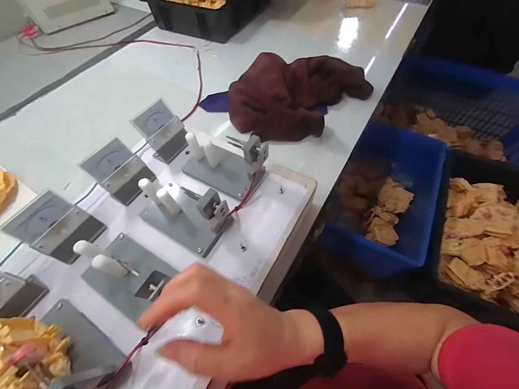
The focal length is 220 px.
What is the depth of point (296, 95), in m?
0.473
